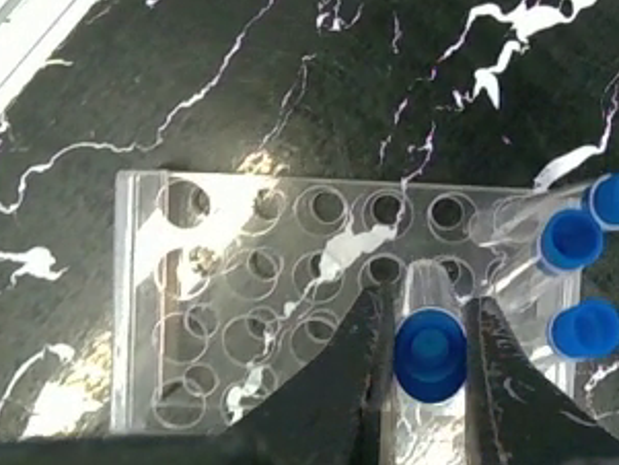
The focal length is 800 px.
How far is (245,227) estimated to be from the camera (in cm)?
26.3

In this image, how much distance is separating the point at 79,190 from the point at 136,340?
51mm

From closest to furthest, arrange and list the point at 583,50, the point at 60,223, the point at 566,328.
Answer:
the point at 566,328 → the point at 583,50 → the point at 60,223

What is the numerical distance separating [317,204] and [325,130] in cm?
2.4

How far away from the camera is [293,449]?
0.264ft

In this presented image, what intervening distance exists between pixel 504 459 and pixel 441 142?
18.8 centimetres

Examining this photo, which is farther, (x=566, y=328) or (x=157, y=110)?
(x=157, y=110)

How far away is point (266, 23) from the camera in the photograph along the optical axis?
0.259m

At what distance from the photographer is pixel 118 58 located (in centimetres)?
26.4

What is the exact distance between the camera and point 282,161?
262 mm

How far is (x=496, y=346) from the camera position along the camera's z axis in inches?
4.54

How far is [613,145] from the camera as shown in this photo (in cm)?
25.2

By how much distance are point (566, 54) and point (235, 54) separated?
4.20 inches

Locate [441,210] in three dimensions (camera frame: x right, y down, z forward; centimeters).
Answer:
(4.3, -0.7, 25.7)

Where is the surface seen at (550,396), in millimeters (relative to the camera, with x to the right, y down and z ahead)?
(29, 20, 94)

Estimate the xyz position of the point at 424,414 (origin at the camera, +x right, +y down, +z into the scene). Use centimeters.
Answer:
(3.9, 6.1, 26.6)

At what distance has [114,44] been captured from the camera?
0.264 metres

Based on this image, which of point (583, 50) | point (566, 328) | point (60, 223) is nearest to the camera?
point (566, 328)

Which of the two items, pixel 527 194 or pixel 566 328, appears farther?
pixel 527 194

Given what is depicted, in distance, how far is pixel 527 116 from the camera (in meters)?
0.254

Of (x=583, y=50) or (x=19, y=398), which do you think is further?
(x=19, y=398)

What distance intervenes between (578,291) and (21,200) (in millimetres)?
182

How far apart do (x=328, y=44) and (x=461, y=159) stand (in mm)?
57
